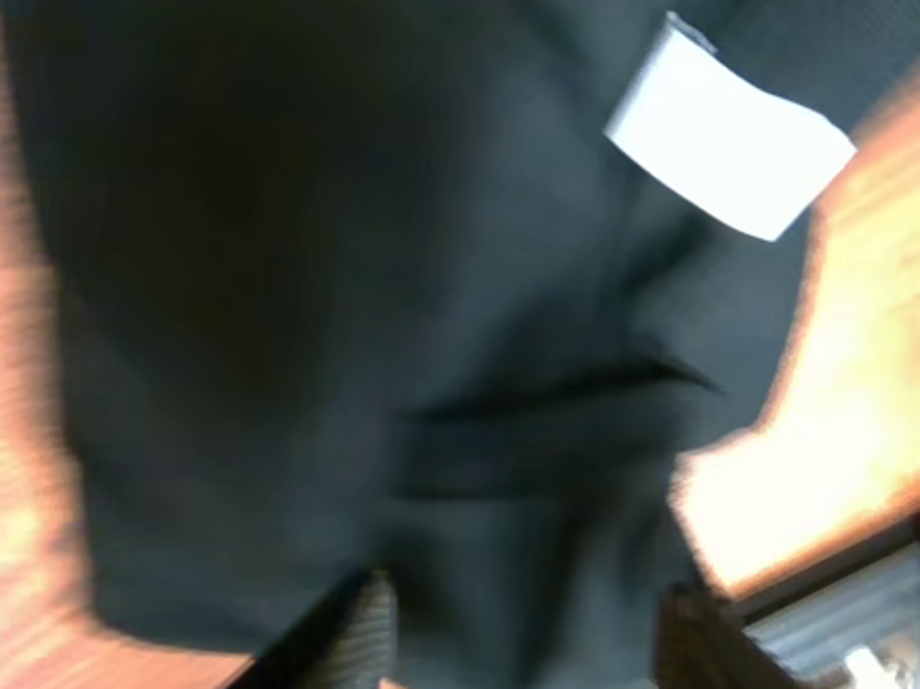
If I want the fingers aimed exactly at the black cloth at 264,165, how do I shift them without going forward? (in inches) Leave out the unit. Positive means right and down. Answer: (-2.5, -1.7)
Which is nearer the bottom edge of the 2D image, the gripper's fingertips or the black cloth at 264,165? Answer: The gripper's fingertips.
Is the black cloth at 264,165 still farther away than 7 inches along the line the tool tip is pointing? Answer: No.
